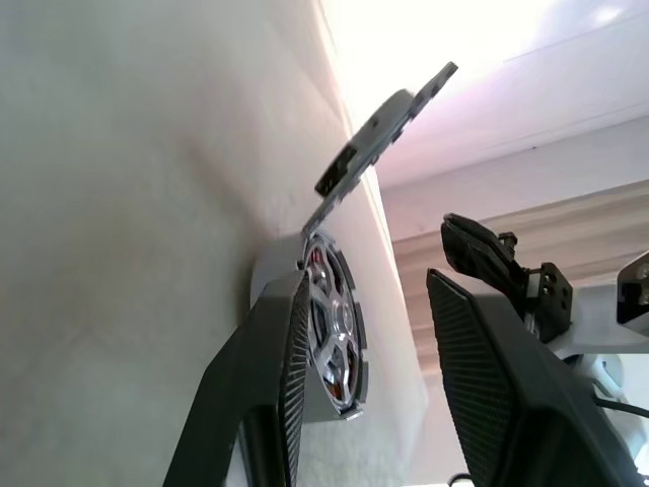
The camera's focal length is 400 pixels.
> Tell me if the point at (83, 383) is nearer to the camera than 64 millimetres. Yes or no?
No
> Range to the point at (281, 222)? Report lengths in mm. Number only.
243
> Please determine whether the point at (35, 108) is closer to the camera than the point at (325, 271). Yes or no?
Yes
